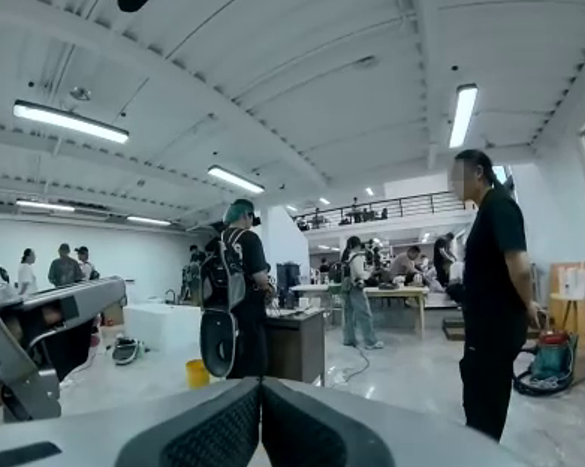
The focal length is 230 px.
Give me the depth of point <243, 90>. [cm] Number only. 209
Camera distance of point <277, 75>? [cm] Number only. 197
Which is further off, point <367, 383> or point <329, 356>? point <329, 356>
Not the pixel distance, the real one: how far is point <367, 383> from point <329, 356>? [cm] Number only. 77
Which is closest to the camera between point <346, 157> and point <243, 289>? point <243, 289>
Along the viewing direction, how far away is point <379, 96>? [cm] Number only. 231
